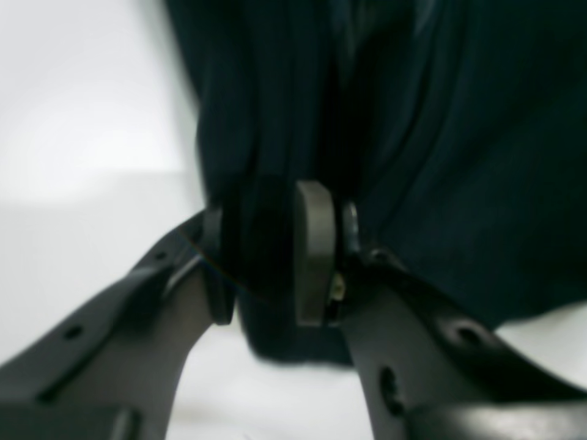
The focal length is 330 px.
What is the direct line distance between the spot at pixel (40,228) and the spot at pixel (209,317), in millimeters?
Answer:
around 86 millimeters
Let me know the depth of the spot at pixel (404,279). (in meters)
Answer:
around 0.08 meters
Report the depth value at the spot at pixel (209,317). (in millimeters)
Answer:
around 97 millimeters
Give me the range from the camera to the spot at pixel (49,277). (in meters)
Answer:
around 0.13 meters
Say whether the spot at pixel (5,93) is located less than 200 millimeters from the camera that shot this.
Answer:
yes
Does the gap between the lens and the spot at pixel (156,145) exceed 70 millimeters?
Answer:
yes
